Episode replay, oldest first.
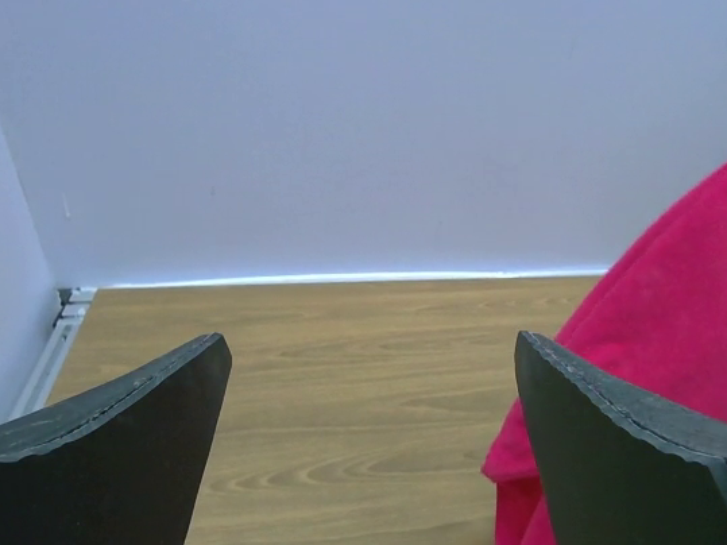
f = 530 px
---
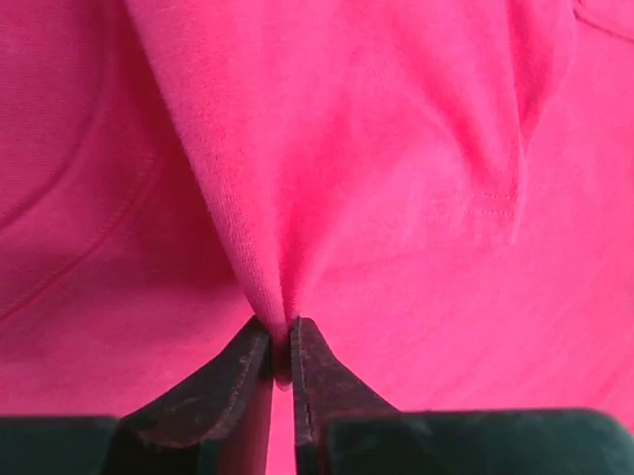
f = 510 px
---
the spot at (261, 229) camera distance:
149 millimeters.
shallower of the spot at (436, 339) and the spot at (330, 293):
The spot at (330, 293).
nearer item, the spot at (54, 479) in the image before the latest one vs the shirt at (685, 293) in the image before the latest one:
The spot at (54, 479) in the image before the latest one.
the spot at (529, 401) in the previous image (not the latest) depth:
137 millimeters.
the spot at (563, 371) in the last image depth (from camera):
328 millimeters.
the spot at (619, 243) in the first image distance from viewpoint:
803 millimeters.
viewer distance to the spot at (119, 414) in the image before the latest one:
93 millimeters.
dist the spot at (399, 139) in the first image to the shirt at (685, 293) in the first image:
472 millimeters.
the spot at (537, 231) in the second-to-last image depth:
770 millimeters.
